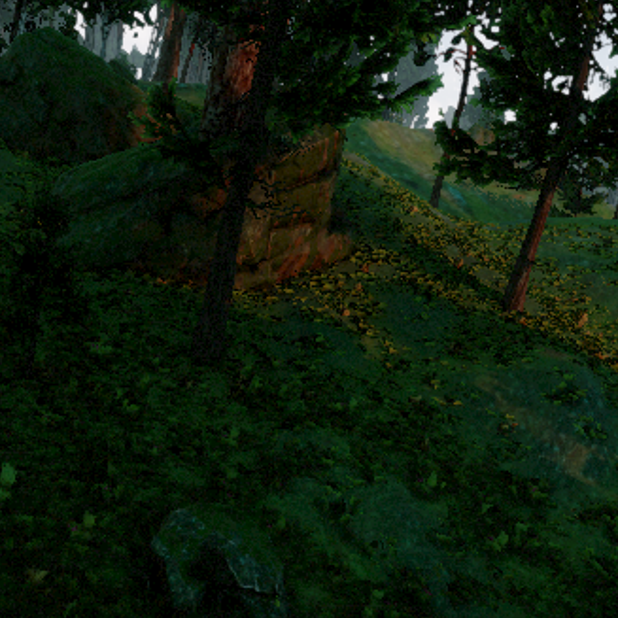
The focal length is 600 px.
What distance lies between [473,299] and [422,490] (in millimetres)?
11686

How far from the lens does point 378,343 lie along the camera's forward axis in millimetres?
18315

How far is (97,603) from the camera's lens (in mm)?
6948

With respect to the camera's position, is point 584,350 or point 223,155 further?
point 584,350

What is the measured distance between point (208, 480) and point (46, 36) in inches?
907

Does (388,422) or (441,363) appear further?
(441,363)

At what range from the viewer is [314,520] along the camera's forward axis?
10498 millimetres

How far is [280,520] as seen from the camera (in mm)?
9844

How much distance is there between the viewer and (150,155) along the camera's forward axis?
66.0 feet

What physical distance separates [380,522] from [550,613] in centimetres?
349

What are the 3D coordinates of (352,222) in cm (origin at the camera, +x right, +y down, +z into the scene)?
(193, -380, 2730)

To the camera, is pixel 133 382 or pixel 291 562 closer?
pixel 291 562

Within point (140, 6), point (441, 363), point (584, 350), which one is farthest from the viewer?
point (140, 6)

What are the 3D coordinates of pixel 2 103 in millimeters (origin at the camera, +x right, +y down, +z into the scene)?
(-12296, -8193, 24815)

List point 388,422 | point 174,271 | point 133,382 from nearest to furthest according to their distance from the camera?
point 133,382
point 388,422
point 174,271

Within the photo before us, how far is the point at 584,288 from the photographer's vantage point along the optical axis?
94.6 ft

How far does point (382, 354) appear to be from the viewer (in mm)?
17684

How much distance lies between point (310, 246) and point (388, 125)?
56.0m

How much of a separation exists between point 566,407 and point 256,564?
10.9m

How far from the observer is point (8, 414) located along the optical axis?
10.2 m

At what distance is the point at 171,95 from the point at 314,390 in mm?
8289

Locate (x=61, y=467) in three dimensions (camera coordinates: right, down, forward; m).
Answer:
(-3.83, 2.48, 9.19)

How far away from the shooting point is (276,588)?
7701 millimetres
